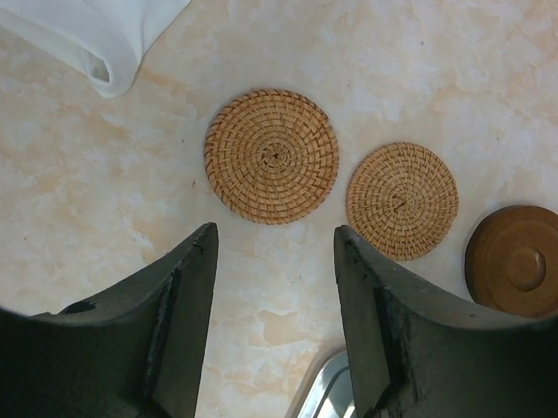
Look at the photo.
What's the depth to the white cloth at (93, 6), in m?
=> 0.272
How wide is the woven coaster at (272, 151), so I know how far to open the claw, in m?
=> 0.108
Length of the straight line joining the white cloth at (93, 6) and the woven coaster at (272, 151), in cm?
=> 16.5
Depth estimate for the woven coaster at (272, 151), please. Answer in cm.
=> 30.8
